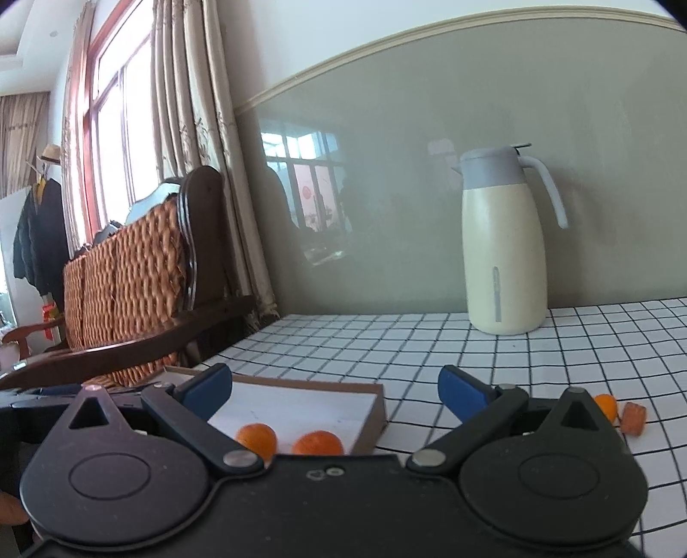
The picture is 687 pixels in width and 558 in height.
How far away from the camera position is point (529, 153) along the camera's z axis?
0.443 metres

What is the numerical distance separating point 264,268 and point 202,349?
0.250 m

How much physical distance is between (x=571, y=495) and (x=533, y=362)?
1.177 ft

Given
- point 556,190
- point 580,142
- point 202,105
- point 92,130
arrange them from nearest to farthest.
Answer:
point 556,190, point 580,142, point 202,105, point 92,130

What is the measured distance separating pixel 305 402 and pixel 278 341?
28.2 cm

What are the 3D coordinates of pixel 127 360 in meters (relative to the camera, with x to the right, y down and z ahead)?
(-0.364, 0.119, 0.461)

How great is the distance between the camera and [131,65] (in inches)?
43.12

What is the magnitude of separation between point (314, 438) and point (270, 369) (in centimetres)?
24.5

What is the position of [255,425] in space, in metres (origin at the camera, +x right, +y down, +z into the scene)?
(-0.077, 0.126, 0.276)

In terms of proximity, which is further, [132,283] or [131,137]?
[131,137]

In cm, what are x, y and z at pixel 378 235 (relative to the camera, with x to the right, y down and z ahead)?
(8.1, -11.3, 63.2)

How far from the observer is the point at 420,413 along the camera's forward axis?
0.306m

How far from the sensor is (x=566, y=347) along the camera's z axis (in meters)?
0.336

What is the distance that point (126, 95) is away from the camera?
3.785 ft

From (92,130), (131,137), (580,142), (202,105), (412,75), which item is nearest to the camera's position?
(580,142)

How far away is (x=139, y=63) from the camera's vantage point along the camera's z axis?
3.444ft

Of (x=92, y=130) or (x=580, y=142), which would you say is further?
(x=92, y=130)

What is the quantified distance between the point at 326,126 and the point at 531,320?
0.544 metres

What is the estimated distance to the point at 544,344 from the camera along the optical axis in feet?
1.191

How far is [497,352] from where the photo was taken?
384 millimetres

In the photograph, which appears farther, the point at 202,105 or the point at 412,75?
the point at 202,105

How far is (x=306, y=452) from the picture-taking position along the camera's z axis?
233mm

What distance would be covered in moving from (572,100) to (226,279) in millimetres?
840
